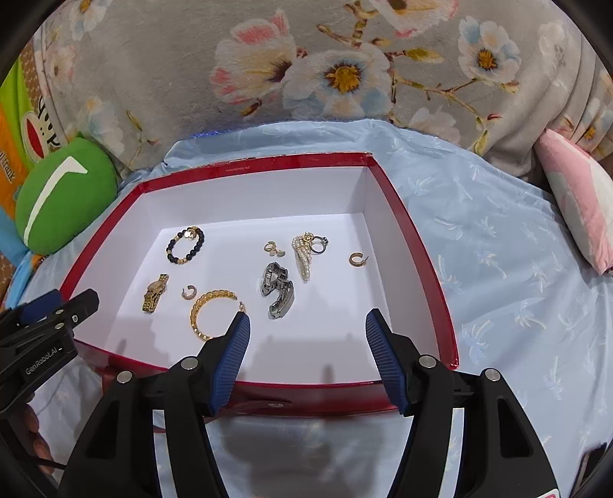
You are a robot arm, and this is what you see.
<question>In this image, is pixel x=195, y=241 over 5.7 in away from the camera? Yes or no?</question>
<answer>Yes</answer>
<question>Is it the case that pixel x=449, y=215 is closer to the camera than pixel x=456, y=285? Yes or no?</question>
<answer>No</answer>
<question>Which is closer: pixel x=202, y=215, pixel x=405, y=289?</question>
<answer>Pixel x=405, y=289</answer>
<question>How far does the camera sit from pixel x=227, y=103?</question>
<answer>15.6 in</answer>
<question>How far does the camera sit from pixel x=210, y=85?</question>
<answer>13.9 in</answer>
